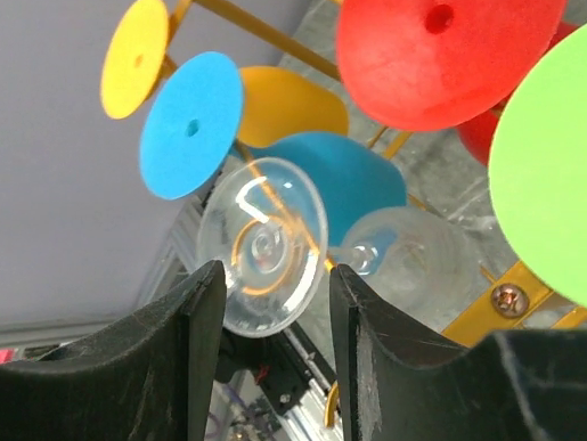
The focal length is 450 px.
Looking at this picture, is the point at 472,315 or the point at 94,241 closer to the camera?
the point at 472,315

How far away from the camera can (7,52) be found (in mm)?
503

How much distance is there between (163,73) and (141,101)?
20mm

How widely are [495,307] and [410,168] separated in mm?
406

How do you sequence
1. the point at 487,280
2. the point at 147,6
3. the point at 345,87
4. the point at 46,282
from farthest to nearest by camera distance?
the point at 46,282, the point at 487,280, the point at 147,6, the point at 345,87

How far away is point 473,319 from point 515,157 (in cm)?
4.8

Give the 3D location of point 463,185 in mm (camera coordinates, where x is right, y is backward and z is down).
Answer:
(180, -473, -37)

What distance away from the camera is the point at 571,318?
35.4 centimetres

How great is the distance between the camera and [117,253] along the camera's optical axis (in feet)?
2.602

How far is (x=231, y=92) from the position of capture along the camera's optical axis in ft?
0.662

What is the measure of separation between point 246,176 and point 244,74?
5.84 inches

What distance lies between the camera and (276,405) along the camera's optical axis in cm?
61.4

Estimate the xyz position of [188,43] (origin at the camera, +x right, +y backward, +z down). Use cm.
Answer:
(-14.6, -61.8, -24.5)

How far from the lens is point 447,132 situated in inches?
19.27

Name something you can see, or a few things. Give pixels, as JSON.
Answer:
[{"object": "wine glass rack", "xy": [252, 24]}, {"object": "clear wine glass", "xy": [263, 231]}]

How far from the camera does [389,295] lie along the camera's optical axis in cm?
24.3

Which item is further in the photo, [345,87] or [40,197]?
[40,197]

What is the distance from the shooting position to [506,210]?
12.4 cm
